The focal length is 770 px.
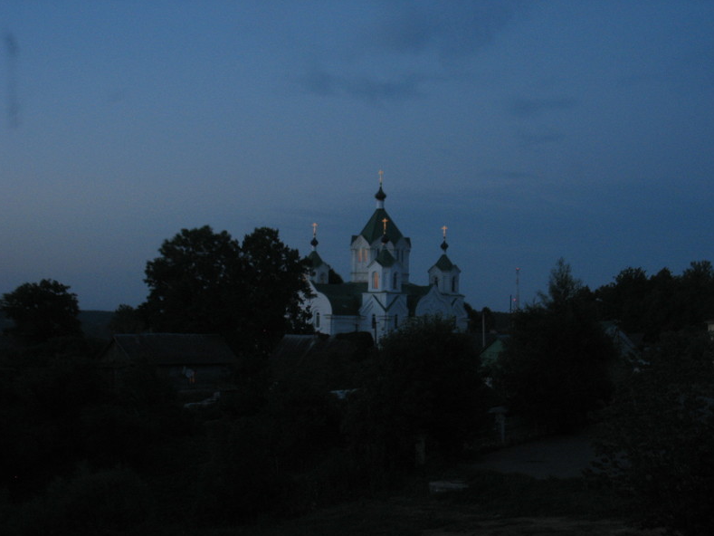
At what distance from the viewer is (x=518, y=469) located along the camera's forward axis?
60.2 ft

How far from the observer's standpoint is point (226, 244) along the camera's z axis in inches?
1944

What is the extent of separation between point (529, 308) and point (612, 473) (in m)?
15.7

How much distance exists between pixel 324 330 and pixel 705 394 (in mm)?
65005

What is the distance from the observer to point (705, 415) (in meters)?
9.34

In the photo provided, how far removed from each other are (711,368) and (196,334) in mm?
37210

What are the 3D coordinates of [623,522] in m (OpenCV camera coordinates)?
(4.25, 4.07, 12.24)

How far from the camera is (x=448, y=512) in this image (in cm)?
1489

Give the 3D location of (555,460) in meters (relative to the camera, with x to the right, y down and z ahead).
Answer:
(5.04, 4.89, 19.50)

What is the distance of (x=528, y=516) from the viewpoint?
1410 cm

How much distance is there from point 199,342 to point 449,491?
28.9m

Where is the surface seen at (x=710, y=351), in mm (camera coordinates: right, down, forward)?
(5555, 1315, 12041)

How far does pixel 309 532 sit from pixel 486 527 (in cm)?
326

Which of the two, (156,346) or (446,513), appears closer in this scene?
(446,513)

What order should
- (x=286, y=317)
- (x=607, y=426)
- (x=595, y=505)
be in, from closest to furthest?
(x=607, y=426)
(x=595, y=505)
(x=286, y=317)

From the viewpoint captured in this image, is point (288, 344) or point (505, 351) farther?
point (288, 344)

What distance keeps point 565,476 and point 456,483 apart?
247cm

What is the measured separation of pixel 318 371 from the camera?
3231cm

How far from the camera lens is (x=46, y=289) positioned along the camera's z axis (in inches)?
2072

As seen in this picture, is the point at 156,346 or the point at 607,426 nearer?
the point at 607,426

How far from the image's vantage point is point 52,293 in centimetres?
5302

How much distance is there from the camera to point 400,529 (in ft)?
44.7

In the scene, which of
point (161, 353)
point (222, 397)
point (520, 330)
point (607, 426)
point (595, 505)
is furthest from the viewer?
point (161, 353)
